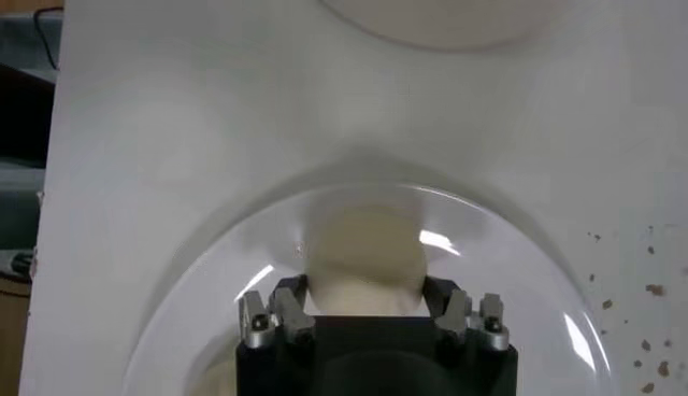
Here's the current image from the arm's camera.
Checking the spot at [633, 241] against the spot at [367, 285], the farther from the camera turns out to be the spot at [633, 241].
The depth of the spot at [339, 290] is 222 mm.
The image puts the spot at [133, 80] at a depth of 257 mm.
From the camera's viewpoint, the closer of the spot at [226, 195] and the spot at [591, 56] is the spot at [226, 195].
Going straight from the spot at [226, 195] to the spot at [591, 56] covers 314 mm.
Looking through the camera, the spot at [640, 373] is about 259 mm away.
